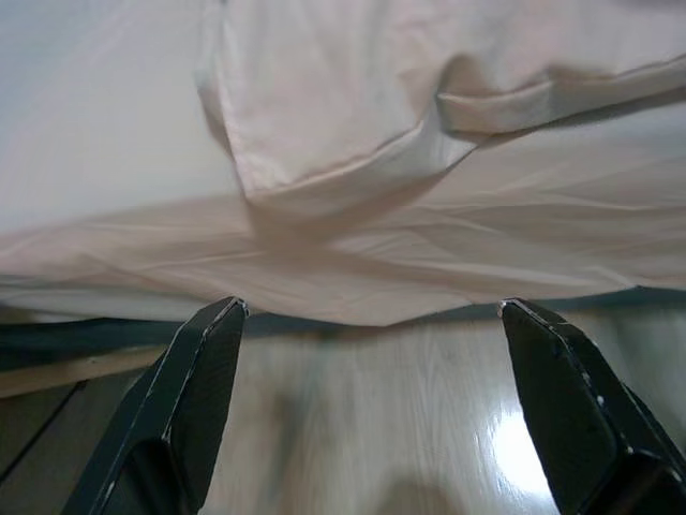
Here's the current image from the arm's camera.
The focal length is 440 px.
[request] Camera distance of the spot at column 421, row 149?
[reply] Around 204 millimetres.
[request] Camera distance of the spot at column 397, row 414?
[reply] Around 568 millimetres.
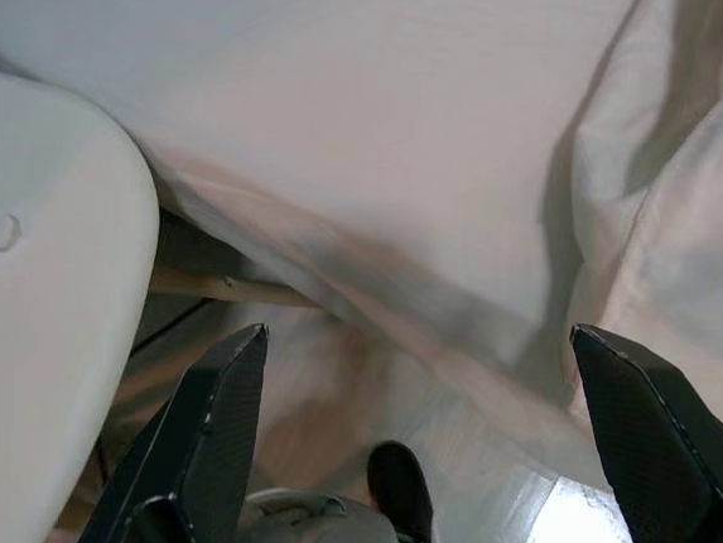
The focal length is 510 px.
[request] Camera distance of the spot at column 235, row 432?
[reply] Around 88 millimetres.
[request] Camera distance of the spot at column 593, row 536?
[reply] Around 580 millimetres.
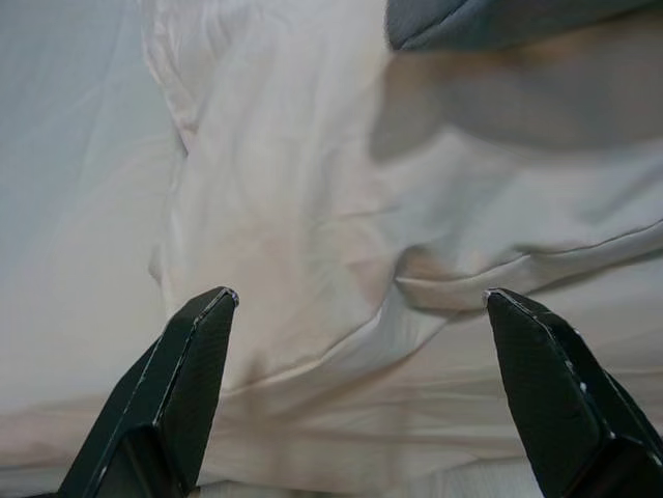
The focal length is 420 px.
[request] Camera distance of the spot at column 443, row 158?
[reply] Around 173 millimetres.
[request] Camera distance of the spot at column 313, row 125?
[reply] Around 192 millimetres.
